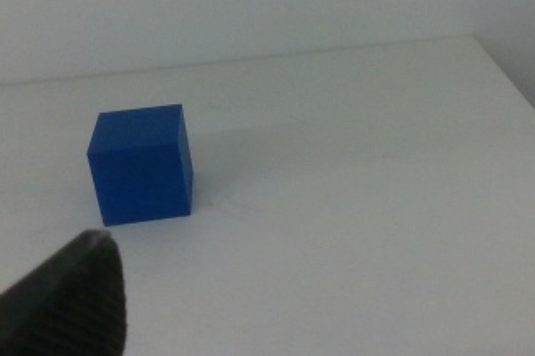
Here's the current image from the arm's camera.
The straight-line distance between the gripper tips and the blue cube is 13 inches.
